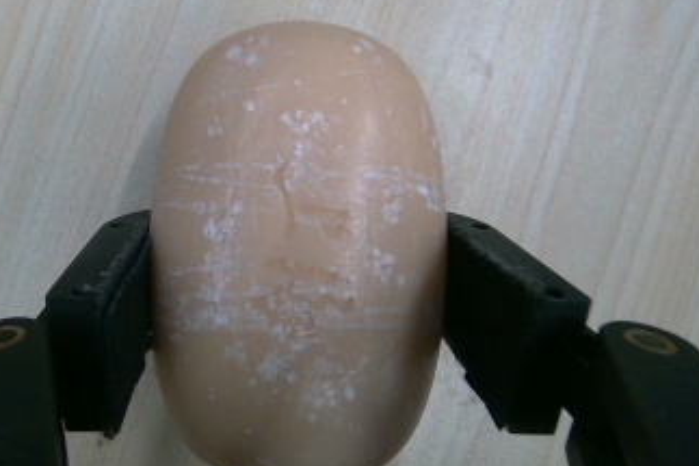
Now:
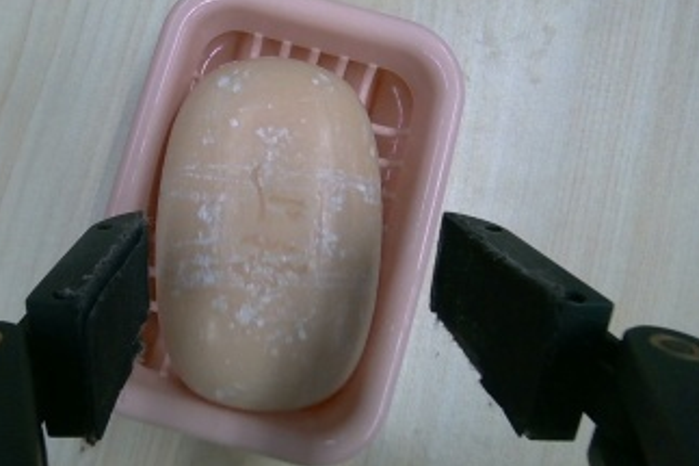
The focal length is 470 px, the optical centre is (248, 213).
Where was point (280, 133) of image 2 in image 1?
moved
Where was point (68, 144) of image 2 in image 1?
out of view
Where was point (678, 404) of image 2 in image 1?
on the gripper
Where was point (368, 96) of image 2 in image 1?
out of view
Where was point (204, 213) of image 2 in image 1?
moved
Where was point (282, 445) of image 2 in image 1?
out of view
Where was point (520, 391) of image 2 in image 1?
on the gripper
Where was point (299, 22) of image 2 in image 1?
out of view
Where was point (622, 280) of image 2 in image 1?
out of view
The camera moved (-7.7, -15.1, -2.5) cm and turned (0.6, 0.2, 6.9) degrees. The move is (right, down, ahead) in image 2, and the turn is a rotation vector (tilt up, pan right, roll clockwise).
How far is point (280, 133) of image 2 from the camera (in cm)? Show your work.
Same point in image 1: it moved, so can't triangulate
Depth by eye ≈ 11.4 cm
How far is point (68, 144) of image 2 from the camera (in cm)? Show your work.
Same point in image 1: out of view, so can't triangulate
Depth by eye ≈ 15.8 cm
